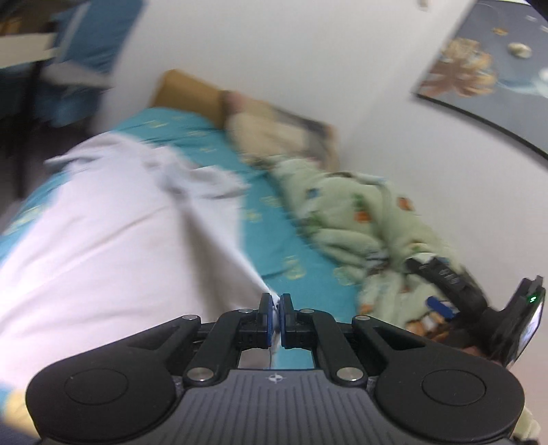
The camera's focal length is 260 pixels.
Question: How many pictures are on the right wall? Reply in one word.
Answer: One

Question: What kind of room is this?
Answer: A bedroom

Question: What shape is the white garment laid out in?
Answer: It is long and spread out, with narrow sleeve-like parts.

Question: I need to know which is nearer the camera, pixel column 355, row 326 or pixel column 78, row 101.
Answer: pixel column 355, row 326

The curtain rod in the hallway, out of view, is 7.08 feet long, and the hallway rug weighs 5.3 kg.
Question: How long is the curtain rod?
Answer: 7.08 feet

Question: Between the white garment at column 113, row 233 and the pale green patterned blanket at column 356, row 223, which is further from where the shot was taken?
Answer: pale green patterned blanket

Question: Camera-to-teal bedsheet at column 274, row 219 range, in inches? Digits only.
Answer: 27.1

